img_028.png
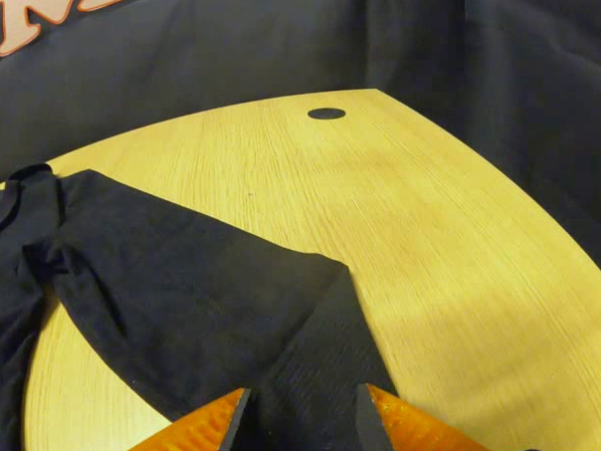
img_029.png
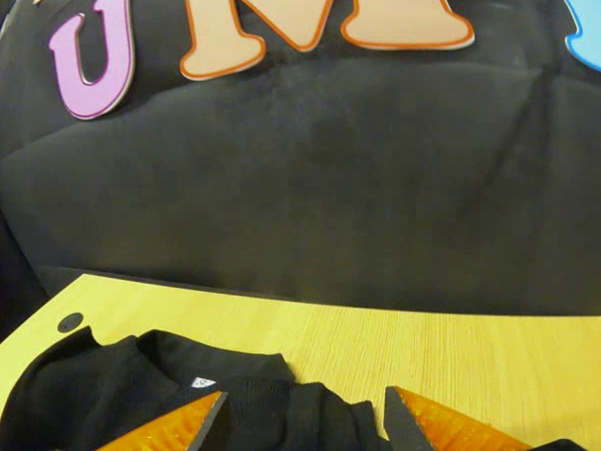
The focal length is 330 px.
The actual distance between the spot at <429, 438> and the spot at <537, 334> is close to twenty-nine centimetres.
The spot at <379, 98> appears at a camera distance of thirty-three centimetres.
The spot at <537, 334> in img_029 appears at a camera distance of twenty-seven centimetres.
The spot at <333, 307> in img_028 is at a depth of eighteen centimetres.
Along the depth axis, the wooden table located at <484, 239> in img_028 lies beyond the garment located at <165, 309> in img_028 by four centimetres.
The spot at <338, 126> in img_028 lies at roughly forty-three centimetres from the camera.
